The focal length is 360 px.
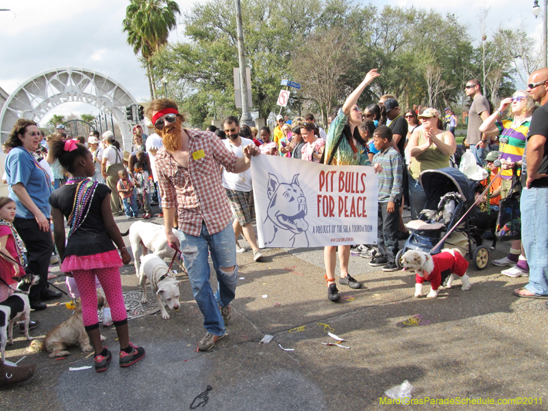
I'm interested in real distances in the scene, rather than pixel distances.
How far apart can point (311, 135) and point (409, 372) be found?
3533 mm

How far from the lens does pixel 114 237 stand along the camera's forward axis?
10.1ft

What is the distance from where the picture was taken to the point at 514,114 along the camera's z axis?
4582 mm

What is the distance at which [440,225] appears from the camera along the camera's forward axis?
456 centimetres

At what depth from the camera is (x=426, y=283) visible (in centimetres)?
456

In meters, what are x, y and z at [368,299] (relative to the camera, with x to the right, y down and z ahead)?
(1.09, 1.09, 4.17)

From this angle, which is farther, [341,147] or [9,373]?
[341,147]

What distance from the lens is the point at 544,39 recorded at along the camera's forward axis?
18859 millimetres

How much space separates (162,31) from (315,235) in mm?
32583

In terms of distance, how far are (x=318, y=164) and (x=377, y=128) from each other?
5.08 ft

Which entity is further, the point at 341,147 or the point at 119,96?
the point at 119,96

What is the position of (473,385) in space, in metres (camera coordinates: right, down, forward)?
(1.44, 1.30, 2.61)

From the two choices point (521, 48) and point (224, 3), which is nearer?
point (521, 48)

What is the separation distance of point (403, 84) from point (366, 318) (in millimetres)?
41408

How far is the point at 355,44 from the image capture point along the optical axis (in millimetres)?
35719

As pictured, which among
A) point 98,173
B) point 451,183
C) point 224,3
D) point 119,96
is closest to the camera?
point 451,183

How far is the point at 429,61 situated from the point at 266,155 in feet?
134

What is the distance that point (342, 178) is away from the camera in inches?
161

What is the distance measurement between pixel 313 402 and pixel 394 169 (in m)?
3.34

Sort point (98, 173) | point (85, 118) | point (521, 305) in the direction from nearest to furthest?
point (521, 305)
point (98, 173)
point (85, 118)

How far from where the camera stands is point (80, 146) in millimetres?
3111

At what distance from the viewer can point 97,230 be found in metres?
3.05

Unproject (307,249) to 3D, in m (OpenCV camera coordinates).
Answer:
(0.59, 0.77, 6.34)
